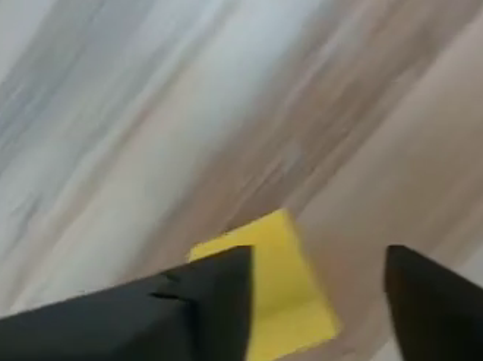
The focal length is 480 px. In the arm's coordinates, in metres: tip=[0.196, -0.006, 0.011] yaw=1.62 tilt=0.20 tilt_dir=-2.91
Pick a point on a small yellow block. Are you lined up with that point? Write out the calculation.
Small yellow block: pixel (270, 290)
Going straight down, the gripper lands at: (315, 230)
Gap right in the picture ≈ -0.012 m
Gap up in the picture ≈ -0.007 m
Picture right, in the arm's axes = (cos(yaw), sin(yaw)) = (cos(1.62), sin(1.62)) = (-0.049, 0.999)
Picture up, in the arm's axes = (-sin(yaw), cos(yaw)) = (-0.999, -0.049)
Move = gap right * picture right + gap up * picture up = -0.012 * (-0.049, 0.999) + (-0.007) * (-0.999, -0.049) = (0.008, -0.012) m
Goal = tip + move = (0.196, -0.006) + (0.008, -0.012) = (0.204, -0.018) m
Length of the move = sqrt(0.008^2 + (-0.012)^2) = 0.014 m
Lined up (within 0.02 m)? 0.014 < 0.02, so yes
